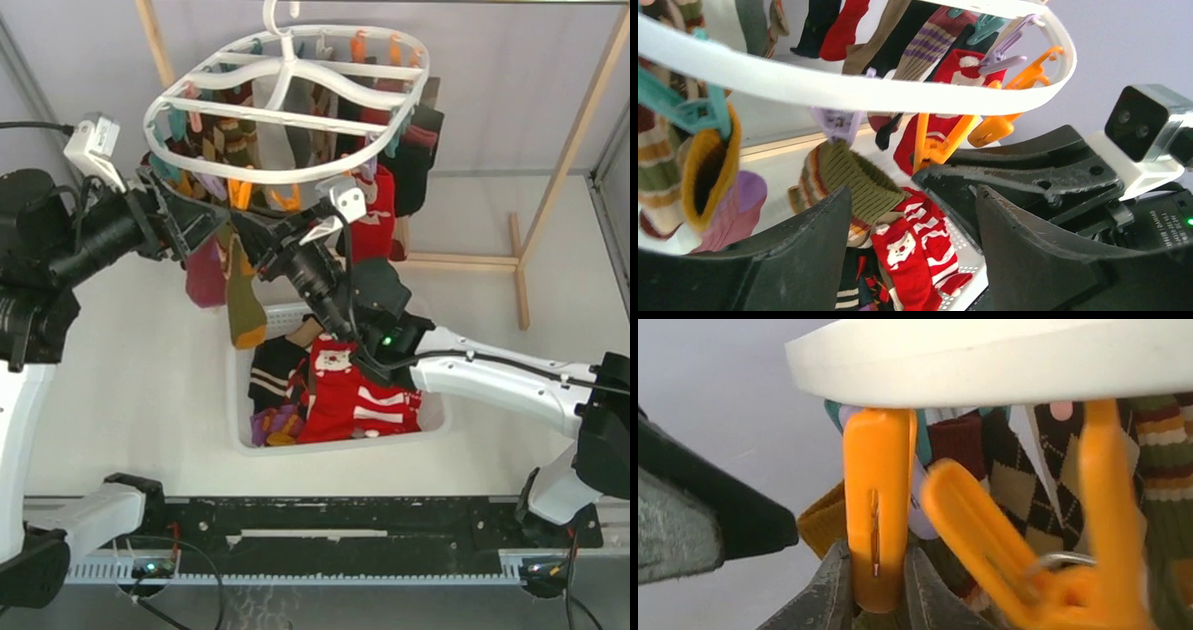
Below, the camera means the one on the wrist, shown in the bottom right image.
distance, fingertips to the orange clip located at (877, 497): 1.1 inches.
